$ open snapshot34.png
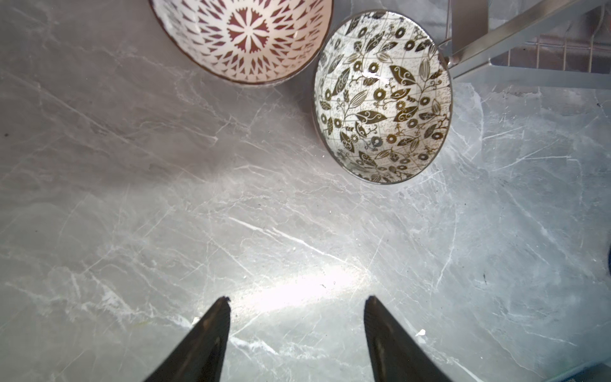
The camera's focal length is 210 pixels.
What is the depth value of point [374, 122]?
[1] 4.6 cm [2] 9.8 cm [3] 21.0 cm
[3]
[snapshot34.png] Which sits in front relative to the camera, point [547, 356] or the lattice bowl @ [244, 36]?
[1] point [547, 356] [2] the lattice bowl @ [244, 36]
[2]
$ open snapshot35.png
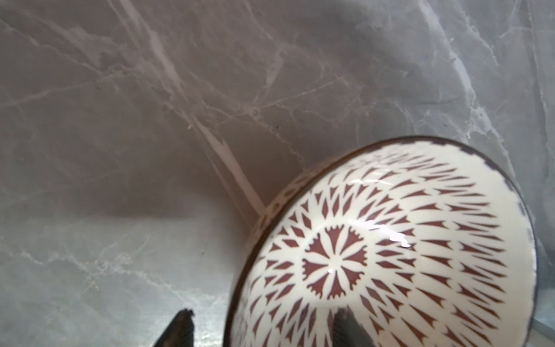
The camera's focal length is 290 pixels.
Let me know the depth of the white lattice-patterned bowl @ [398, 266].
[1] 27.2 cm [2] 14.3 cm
[2]
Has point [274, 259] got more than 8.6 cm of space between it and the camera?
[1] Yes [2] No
[1]
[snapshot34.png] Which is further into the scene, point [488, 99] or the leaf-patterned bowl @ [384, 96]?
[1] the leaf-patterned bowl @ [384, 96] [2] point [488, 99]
[2]
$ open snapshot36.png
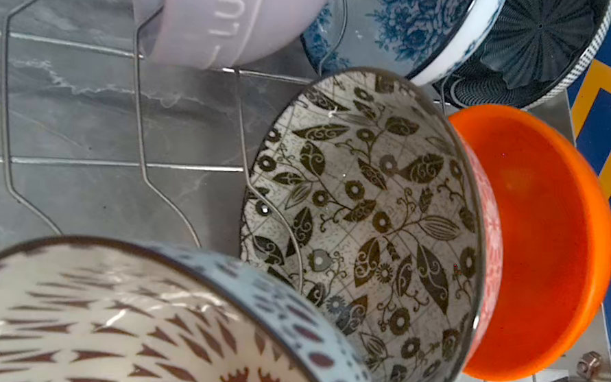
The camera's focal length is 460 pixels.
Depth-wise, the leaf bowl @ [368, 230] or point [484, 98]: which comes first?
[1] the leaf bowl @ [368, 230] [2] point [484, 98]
[1]
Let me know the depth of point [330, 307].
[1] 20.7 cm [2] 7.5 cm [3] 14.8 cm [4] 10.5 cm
[1]
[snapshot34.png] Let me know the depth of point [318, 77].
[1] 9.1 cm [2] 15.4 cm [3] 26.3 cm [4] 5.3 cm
[2]
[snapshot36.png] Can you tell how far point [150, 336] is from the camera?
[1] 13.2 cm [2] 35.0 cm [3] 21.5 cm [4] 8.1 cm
[1]
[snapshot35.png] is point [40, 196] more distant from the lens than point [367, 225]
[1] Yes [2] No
[2]
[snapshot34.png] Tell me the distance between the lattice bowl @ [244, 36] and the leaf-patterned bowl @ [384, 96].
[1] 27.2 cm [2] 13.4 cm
[2]
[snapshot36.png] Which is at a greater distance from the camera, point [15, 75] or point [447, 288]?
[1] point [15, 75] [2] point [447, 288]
[1]
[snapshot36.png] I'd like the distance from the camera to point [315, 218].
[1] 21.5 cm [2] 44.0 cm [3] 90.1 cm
[1]
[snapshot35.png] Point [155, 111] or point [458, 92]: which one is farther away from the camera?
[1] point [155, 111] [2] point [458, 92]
[2]
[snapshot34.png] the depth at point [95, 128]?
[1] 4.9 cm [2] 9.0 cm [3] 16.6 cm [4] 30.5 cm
[3]
